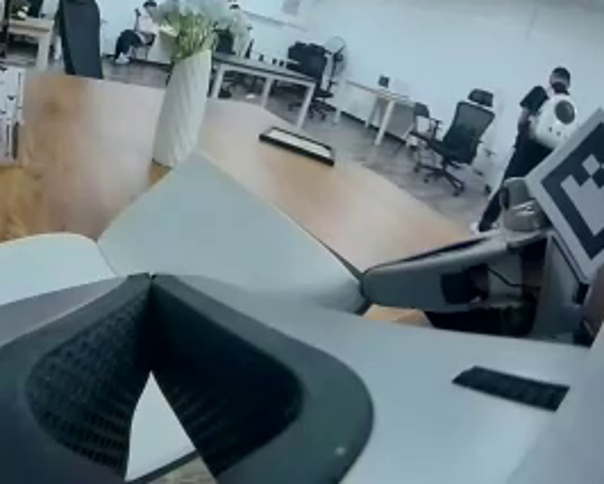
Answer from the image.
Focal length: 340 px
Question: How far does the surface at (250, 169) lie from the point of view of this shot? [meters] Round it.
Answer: 0.67 meters, roughly.

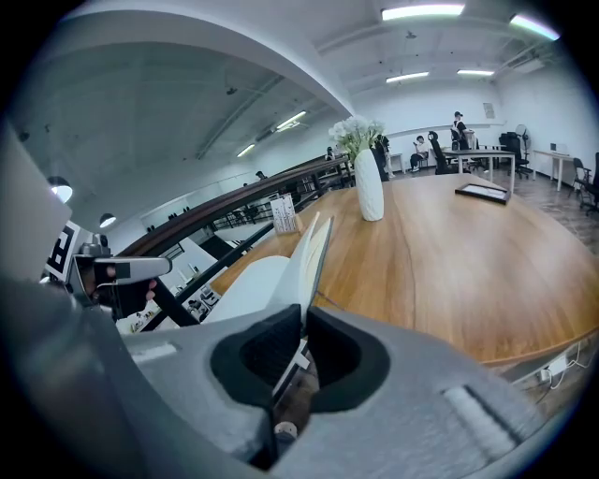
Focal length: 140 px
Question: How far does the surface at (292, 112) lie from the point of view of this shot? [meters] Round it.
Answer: 4.04 meters, roughly.

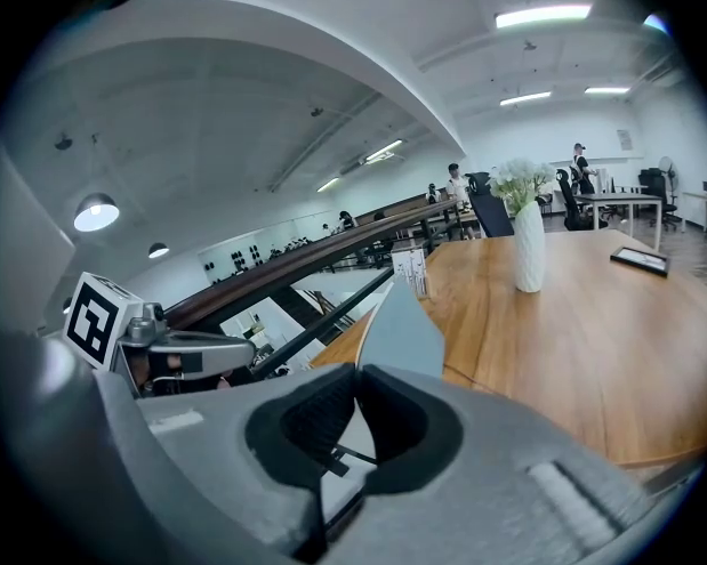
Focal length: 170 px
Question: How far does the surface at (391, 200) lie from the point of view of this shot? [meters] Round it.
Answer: 5.48 meters, roughly.

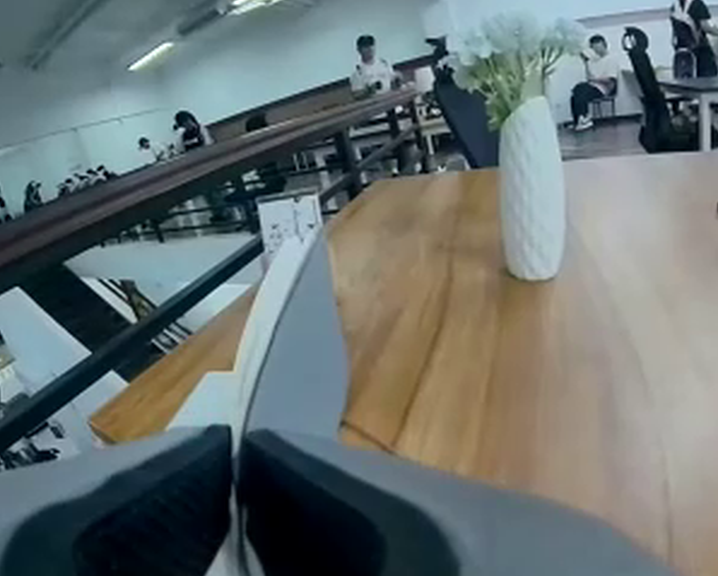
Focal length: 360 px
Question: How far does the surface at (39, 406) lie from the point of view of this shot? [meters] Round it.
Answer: 0.34 meters, roughly.

